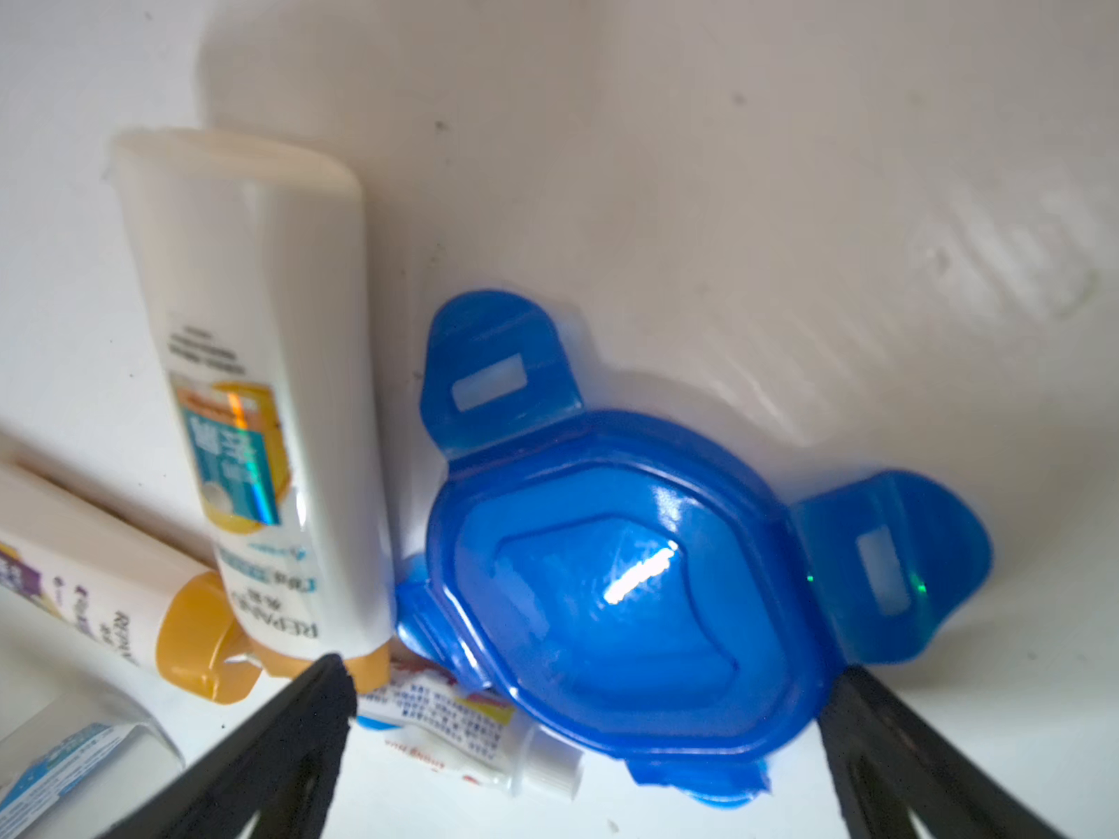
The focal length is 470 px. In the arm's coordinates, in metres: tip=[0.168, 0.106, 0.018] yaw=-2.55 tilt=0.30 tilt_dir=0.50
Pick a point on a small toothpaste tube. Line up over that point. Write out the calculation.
Small toothpaste tube: at (464, 732)
Spot straight below the gripper: (592, 649)
Error right in the image ≈ -0.036 m
Error up in the image ≈ -0.043 m
Image right, in the arm's axes = (cos(yaw), sin(yaw)) = (cos(-2.55), sin(-2.55)) = (-0.830, -0.558)
Image up, in the arm's axes = (-sin(yaw), cos(yaw)) = (0.558, -0.830)
Move = error right × image right + error up × image up = -0.036 × (-0.830, -0.558) + (-0.043) × (0.558, -0.830) = (0.006, 0.056) m
New position = tip + move = (0.168, 0.106) + (0.006, 0.056) = (0.174, 0.162) m
Distance to move = √(0.006² + 0.056²) = 0.056 m
Already lined up (within 0.02 m)? 0.056 ≥ 0.02, so no
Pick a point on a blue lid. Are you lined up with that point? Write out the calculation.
Blue lid: at (626, 589)
Spot straight below the gripper: (592, 649)
Error right in the image ≈ 0.006 m
Error up in the image ≈ 0.019 m
Image right, in the arm's axes = (cos(yaw), sin(yaw)) = (cos(-2.55), sin(-2.55)) = (-0.830, -0.558)
Image up, in the arm's axes = (-sin(yaw), cos(yaw)) = (0.558, -0.830)
Move = error right × image right + error up × image up = 0.006 × (-0.830, -0.558) + 0.019 × (0.558, -0.830) = (0.006, -0.019) m
New position = tip + move = (0.168, 0.106) + (0.006, -0.019) = (0.174, 0.087) m
Distance to move = √(0.006² + (-0.019)²) = 0.01992 m
Lined up (within 0.02 m)? 0.01992 < 0.02, so yes
